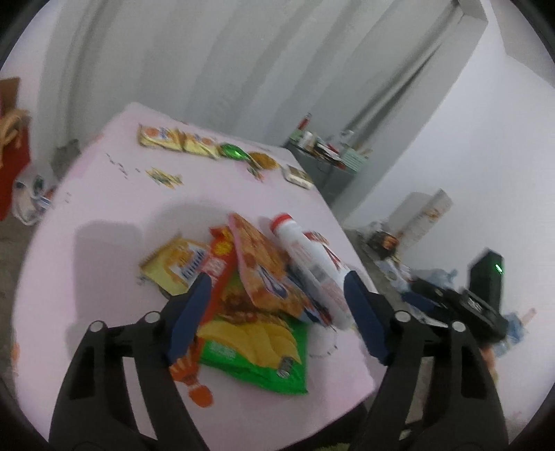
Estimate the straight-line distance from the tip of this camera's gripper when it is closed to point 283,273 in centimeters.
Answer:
12.5

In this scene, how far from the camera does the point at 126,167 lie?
0.275 metres

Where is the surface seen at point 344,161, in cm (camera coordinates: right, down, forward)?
(44.5, -41.6, 136.9)

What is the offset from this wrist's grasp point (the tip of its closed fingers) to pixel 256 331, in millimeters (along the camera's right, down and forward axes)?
(-23, 76, 65)

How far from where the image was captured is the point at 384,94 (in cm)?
122.9

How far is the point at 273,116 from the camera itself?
1036 mm

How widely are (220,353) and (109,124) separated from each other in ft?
1.652

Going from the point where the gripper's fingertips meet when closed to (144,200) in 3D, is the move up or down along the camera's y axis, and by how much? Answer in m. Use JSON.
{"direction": "up", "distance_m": 0.065}

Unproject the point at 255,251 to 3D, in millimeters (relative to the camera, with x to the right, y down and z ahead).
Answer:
(-26, 32, 236)

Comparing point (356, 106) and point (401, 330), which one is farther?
point (356, 106)

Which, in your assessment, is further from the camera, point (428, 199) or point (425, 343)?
point (428, 199)

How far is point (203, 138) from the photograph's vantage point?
0.436 meters

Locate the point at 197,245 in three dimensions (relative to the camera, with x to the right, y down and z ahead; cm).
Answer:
(-9.8, 2.9, 24.5)

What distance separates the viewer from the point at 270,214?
15.76 inches

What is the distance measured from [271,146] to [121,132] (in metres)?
0.533

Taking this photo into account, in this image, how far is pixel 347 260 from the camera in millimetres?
432

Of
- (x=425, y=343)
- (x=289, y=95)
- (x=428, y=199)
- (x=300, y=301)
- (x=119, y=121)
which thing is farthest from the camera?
(x=428, y=199)

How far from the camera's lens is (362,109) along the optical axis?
1.314 meters

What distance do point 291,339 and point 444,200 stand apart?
5.531ft

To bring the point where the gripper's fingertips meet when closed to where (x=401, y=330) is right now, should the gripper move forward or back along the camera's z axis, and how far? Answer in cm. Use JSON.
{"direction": "back", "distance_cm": 6.6}

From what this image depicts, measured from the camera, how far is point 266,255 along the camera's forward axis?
0.838 feet

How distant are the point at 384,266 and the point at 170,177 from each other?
5.213 feet

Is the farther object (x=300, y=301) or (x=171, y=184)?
(x=171, y=184)

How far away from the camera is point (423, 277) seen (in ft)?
4.839

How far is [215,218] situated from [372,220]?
1.716 metres

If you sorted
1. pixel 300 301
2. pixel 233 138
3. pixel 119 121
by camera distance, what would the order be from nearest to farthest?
pixel 300 301, pixel 119 121, pixel 233 138

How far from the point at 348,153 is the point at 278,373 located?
1.399 metres
